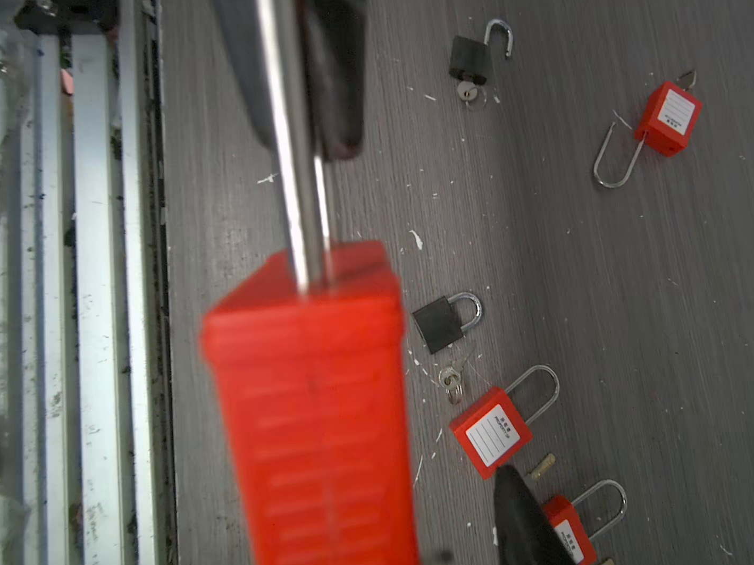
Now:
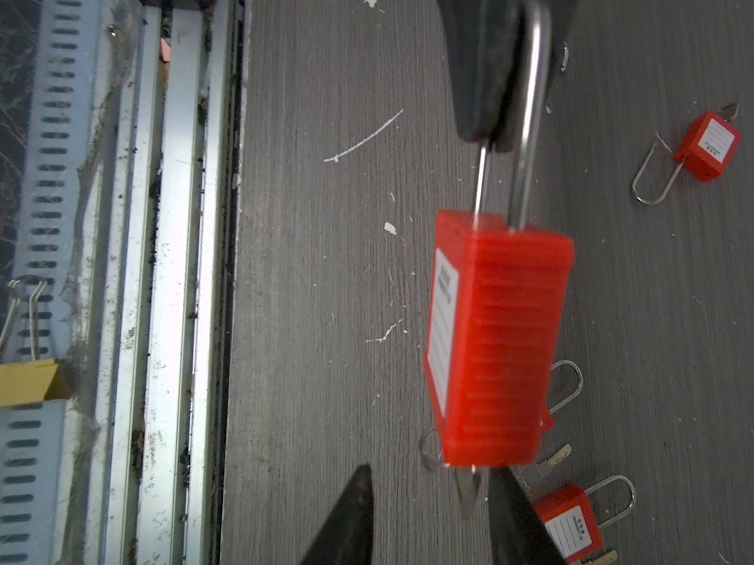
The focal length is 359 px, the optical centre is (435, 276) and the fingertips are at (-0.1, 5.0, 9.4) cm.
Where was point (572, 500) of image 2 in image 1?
[560, 515]
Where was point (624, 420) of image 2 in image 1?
[608, 419]
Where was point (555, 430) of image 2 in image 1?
[536, 441]
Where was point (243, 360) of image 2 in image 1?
[188, 411]
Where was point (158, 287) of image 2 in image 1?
[83, 344]
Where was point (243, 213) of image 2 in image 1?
[173, 251]
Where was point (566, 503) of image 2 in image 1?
[554, 518]
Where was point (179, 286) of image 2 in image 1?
[107, 339]
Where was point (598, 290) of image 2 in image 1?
[568, 285]
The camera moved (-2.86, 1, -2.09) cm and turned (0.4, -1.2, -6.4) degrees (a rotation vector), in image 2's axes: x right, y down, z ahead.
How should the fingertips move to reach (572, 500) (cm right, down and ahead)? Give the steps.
Match in image 1: (560, 515)
Lens distortion: small
Corrected for the turn = (560, 515) rotated by (-0.4, 1.2, 6.4) degrees = (541, 533)
Parallax in y = 533 - 500 = 33 px
Pixels from centre = 533 - 276 = 257 px
Depth = (focal length * move down - pixels from centre * move ahead) / parallax = (359 * 1 - 257 * (-2.09)) / 33 = (359 - (-537.13)) / 33 = 896.13 / 33 = 27.2 cm
Right of the camera ~ 10.5 cm
Down from the camera ~ 16.0 cm
Offset = (right, down, depth) - fingertips = (10.5, 16.0, 27.2) - (-0.1, 5.0, 9.4) = (10.6, 11.0, 17.8) cm
If I closed now, would that point be between the fingertips? no
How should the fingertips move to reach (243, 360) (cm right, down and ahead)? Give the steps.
Match in image 1: (188, 411)
Lens distortion: small
Corrected for the turn = (188, 411) rotated by (-0.4, 1.2, 6.4) degrees = (185, 384)
Parallax in x = 185 - 243 = -58 px
Pixels from centre = 185 - 435 = -250 px
Depth = (focal length * move right - pixels from centre * move ahead) / parallax = (359 * (-2.86) - (-250) * (-2.09)) / (-58) = (-1026.74 - 522.5) / (-58) = -1549.24 / (-58) = 26.7 cm
Right of the camera ~ -14.2 cm
Down from the camera ~ 5.8 cm
Offset = (right, down, depth) - fingertips = (-14.2, 5.8, 26.7) - (-0.1, 5.0, 9.4) = (-14.1, 0.8, 17.3) cm
If I closed now, would that point be between the fingertips? no
